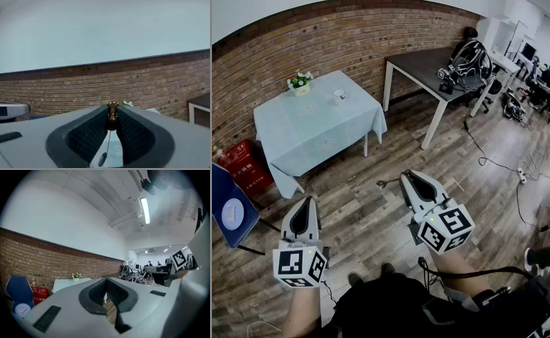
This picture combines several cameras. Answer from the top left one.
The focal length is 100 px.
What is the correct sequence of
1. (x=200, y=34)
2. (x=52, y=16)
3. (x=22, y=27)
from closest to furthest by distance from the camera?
(x=200, y=34) < (x=52, y=16) < (x=22, y=27)

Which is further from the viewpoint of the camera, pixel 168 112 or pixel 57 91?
pixel 57 91

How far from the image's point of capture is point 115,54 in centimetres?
114.8

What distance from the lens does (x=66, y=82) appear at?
1.404 meters

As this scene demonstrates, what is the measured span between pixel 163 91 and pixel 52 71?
1.607 m

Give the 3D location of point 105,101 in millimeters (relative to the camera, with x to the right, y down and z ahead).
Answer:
(8, 226, 1334)

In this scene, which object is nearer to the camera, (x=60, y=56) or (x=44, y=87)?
(x=60, y=56)

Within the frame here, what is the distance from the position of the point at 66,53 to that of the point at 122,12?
961 mm

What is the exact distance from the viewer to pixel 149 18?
41.24 inches

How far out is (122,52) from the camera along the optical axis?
1.134m

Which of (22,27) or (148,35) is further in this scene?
(22,27)

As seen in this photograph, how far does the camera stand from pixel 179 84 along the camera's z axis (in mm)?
1173

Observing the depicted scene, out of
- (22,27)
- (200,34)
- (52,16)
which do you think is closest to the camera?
(200,34)

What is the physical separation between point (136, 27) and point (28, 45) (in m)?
1.703

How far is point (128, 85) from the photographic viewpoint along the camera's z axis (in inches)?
50.42

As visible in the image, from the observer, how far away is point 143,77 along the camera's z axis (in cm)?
124.6

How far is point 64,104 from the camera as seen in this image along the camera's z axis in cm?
142.3

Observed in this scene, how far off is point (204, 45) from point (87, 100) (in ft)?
5.992

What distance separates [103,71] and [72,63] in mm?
426

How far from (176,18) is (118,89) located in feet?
4.252

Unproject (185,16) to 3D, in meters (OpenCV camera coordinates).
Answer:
(1.193, -0.910, 0.951)

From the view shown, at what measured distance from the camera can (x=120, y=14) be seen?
110.1 cm

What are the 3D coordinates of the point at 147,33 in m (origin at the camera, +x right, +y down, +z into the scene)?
(0.535, -0.613, 1.070)
